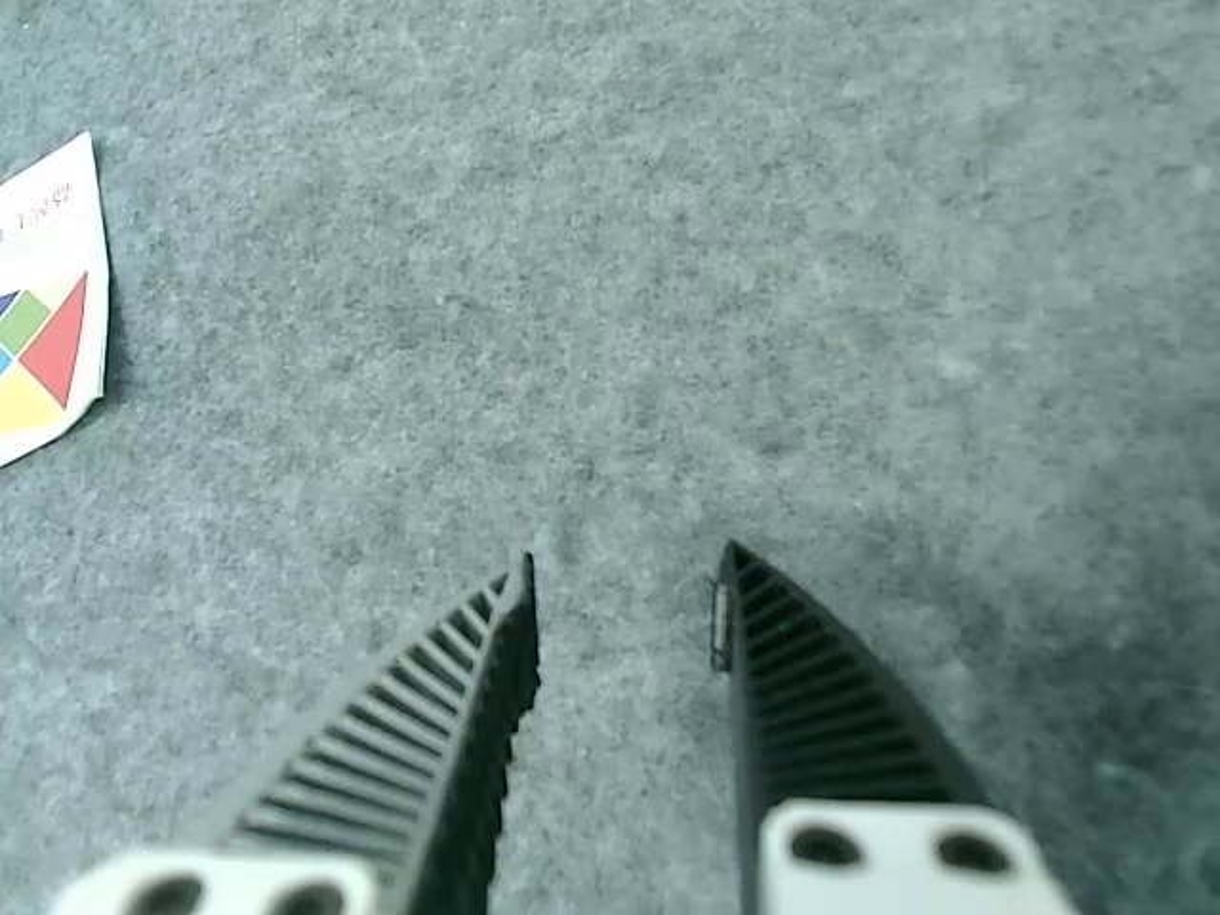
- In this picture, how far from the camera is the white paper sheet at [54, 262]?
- about 0.25 meters
